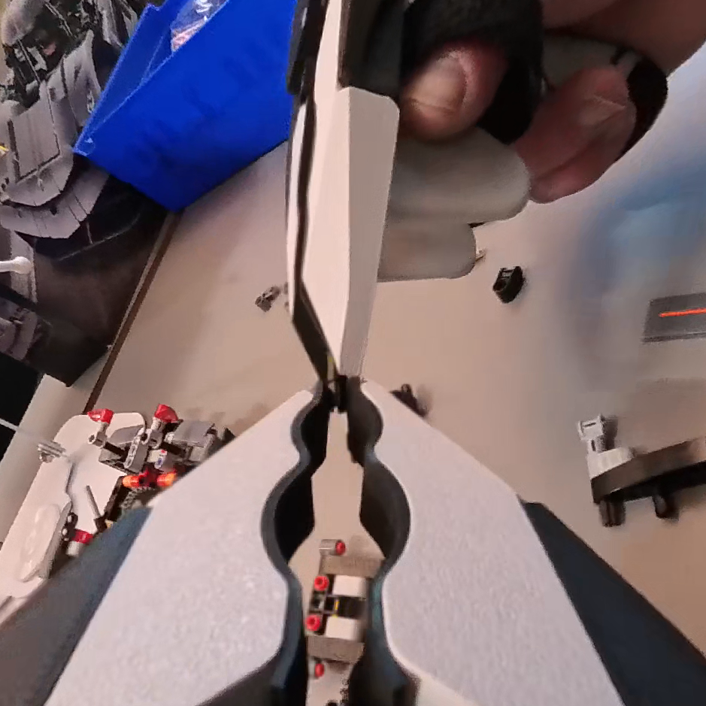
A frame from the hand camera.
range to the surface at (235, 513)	0.09 meters
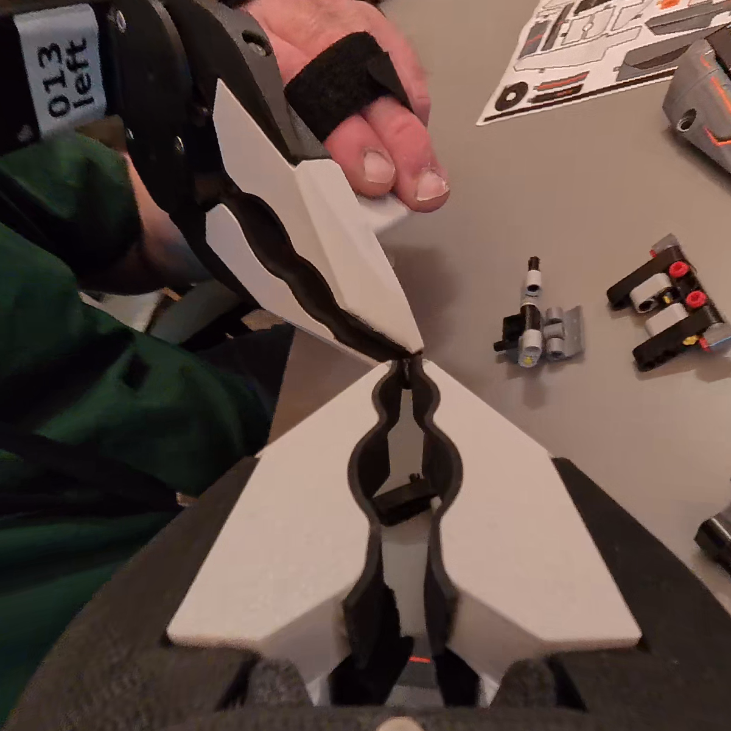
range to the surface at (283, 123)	0.15 meters
